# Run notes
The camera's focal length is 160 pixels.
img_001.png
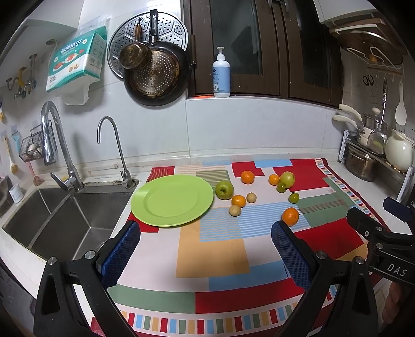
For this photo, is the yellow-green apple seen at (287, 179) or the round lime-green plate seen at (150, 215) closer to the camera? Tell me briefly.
The round lime-green plate, I think.

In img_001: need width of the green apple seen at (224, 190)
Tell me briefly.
Maybe 0.048 m.

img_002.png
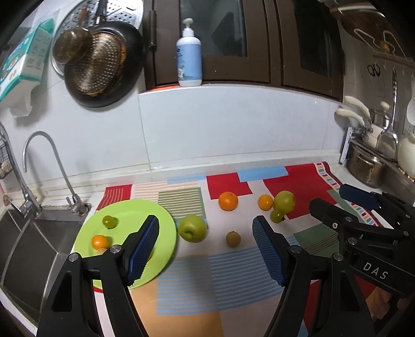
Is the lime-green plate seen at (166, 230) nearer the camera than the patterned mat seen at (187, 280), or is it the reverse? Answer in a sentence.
The patterned mat sits closer.

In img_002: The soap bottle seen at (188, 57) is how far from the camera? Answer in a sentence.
The camera is 0.293 m from the soap bottle seen at (188, 57).

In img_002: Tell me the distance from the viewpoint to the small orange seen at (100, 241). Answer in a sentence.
It's roughly 0.225 m from the lens.

